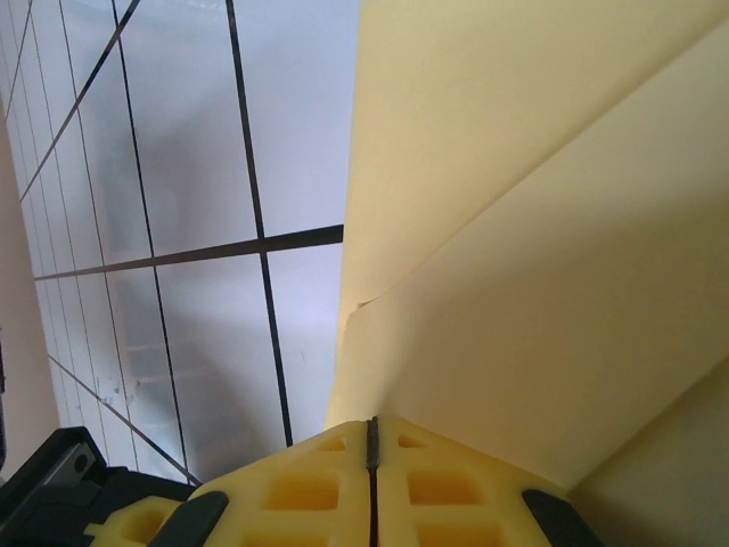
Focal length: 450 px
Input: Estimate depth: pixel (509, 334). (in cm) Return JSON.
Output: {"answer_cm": 7.2}
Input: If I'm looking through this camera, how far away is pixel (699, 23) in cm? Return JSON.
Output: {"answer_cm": 4.9}
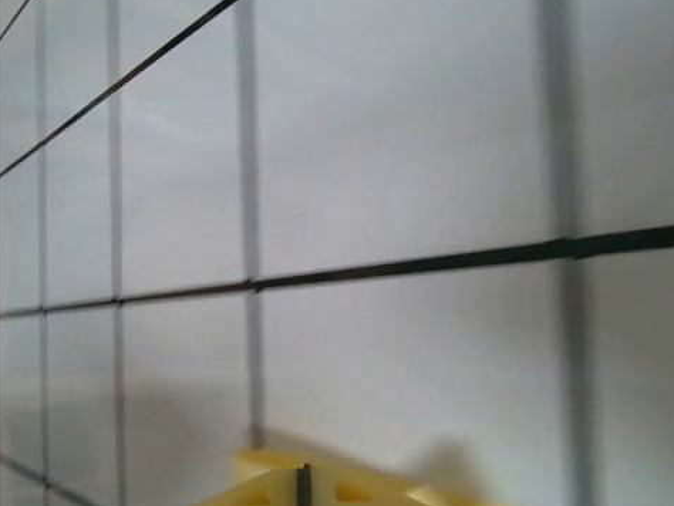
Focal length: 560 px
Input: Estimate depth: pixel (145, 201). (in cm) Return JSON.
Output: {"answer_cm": 23.4}
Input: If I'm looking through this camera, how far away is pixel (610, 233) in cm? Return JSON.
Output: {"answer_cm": 10.9}
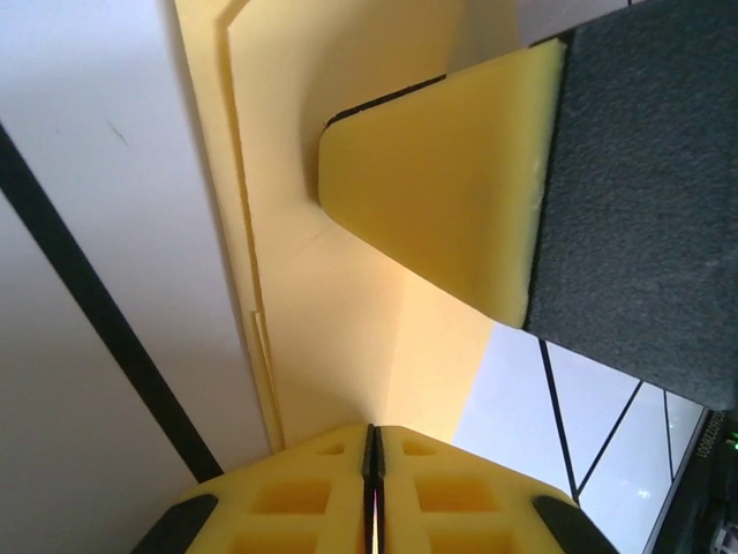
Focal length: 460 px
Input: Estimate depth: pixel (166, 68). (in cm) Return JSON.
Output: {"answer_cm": 6.5}
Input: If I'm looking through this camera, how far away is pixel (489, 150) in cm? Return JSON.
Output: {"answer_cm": 5.6}
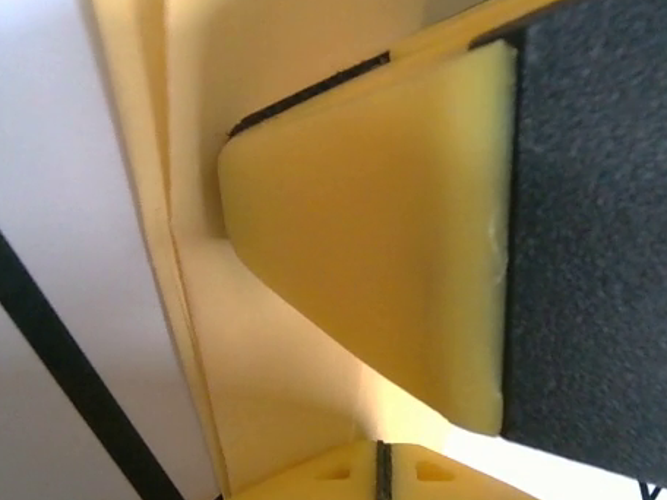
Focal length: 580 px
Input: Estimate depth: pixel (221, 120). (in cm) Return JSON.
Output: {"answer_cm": 7.6}
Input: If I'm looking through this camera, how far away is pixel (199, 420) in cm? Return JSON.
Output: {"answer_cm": 7.7}
